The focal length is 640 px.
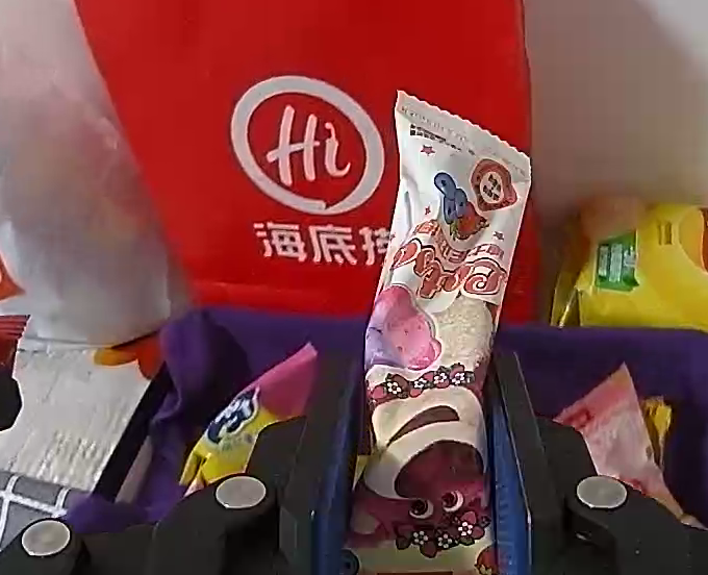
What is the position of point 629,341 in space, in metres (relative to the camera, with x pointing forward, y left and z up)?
(0.343, -0.156, -0.034)

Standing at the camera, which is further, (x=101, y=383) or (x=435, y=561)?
(x=101, y=383)

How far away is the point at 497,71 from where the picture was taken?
0.854 ft

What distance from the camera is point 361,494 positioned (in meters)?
0.103

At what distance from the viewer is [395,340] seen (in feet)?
0.379

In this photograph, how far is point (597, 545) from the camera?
7.3cm

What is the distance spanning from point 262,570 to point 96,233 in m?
0.373

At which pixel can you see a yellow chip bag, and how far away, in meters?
(706, 275), 0.351 meters

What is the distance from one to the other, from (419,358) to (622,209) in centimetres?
33.8

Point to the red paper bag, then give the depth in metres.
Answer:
(326, 61), 0.283 metres

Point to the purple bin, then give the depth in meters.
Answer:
[680,384], 0.324 meters

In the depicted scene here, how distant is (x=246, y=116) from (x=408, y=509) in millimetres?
260

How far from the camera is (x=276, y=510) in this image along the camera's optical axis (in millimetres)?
82

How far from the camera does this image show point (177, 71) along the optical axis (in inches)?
12.22

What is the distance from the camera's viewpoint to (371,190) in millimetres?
332

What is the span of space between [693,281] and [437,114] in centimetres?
28.8

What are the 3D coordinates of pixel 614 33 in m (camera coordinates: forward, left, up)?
(0.340, -0.156, 0.150)

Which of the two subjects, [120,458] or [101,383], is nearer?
[120,458]

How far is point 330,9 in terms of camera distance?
263 mm

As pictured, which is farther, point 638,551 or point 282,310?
point 282,310
